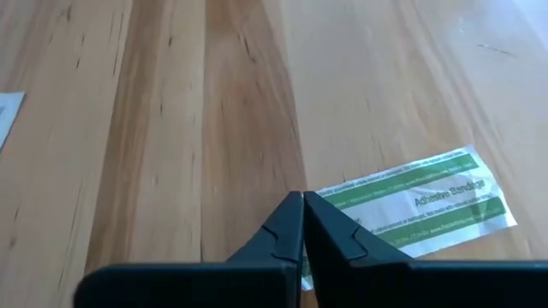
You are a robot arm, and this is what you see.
> The green-striped adhesive bandage strip located at (420, 204) — depth? Use centimetres. A rough figure will do.
~10 cm
> What is the depth value of the spot at pixel (440, 99)? Use centimetres. A rough figure will do.
~12 cm
> What's the distance to the spot at pixel (216, 103) from the camera position? Use centimetres. A rough figure will do.
~12 cm
> Tell me the distance between the spot at pixel (465, 182) and the green-striped adhesive bandage strip located at (420, 204). Use centimetres. A rough figure will do.
~2 cm
